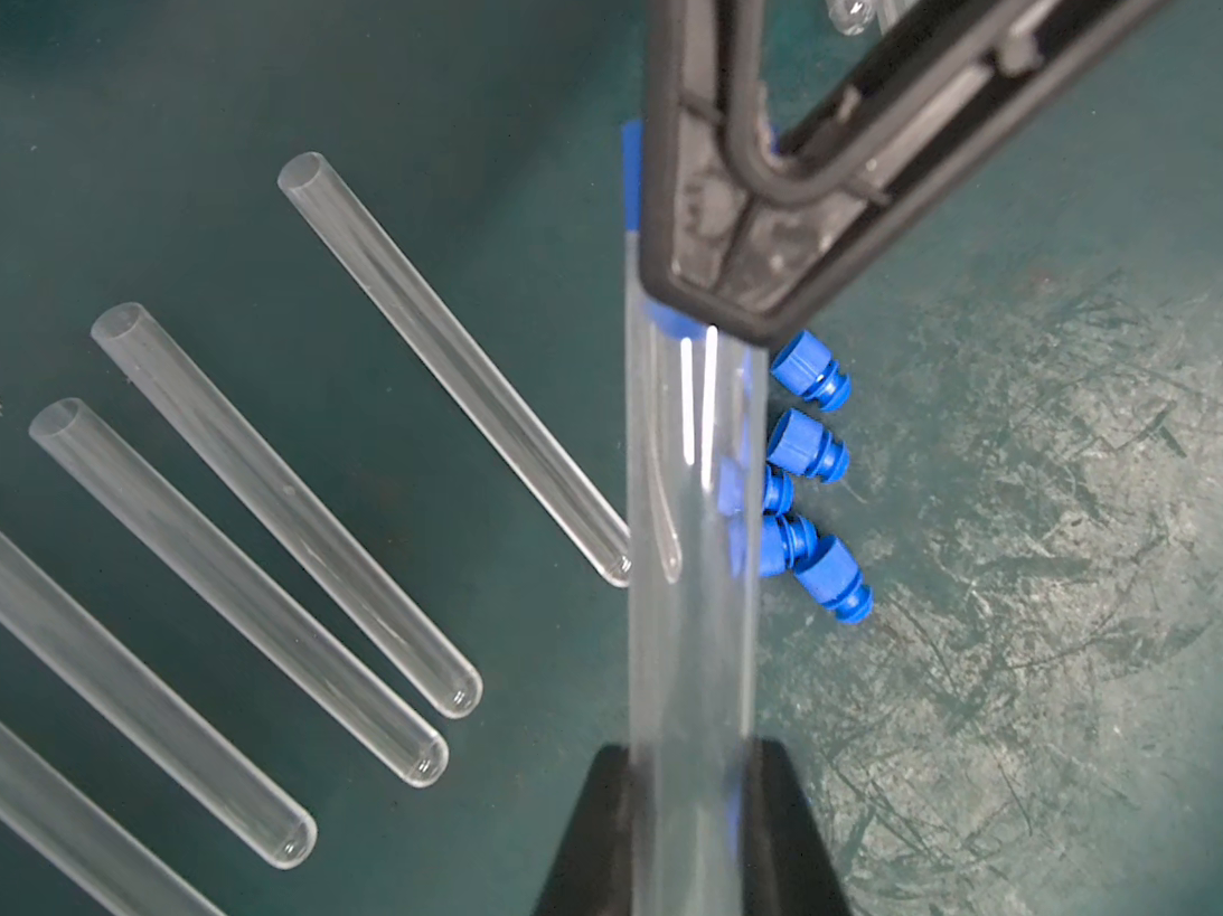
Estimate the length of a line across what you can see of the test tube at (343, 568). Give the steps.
True span ≈ 15.5 cm
Edges: (107, 311), (473, 709)
Span in pixels = √((473 - 107)² + (709 - 311)²) = 541 px
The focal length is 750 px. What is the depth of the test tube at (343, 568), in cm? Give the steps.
Distance = focal length · true span / span in pixels = 750 · 15.5 / 541 = 21.5 cm
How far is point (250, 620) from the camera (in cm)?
21.6
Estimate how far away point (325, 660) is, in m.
0.215
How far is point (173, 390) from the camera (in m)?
0.221
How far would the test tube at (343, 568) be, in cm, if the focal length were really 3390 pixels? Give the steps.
Distance = focal length · true span / span in pixels = 3390 · 15.5 / 541 = 97.1 cm
